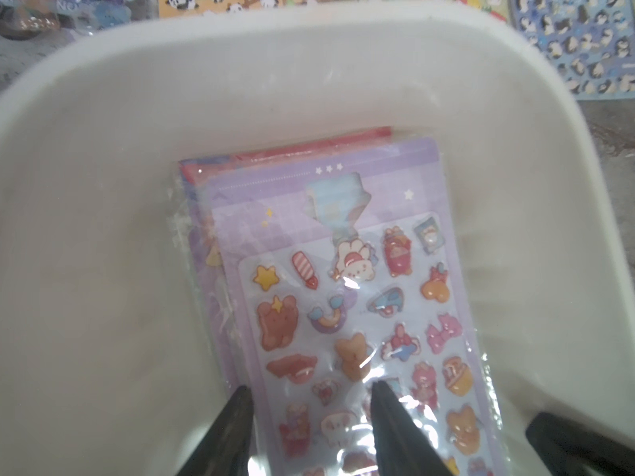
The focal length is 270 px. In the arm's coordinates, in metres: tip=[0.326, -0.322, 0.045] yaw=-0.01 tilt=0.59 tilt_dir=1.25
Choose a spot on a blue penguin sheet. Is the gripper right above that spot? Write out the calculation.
Blue penguin sheet: at (582, 33)
Where the gripper would land: (313, 393)
Error right in the image ≈ 0.176 m
Error up in the image ≈ 0.179 m
Image right, in the arm's axes = (cos(yaw), sin(yaw)) = (cos(-0.01), sin(-0.01)) = (1.000, -0.010)
Image up, in the arm's axes = (-sin(yaw), cos(yaw)) = (0.010, 1.000)
Move = error right × image right + error up × image up = 0.176 × (1.000, -0.010) + 0.179 × (0.010, 1.000) = (0.178, 0.177) m
Target = tip + move = (0.326, -0.322) + (0.178, 0.177) = (0.504, -0.145) m
Distance to move = √(0.178² + 0.177²) = 0.251 m
Lined up (within 0.02 m)? 0.251 ≥ 0.02, so no
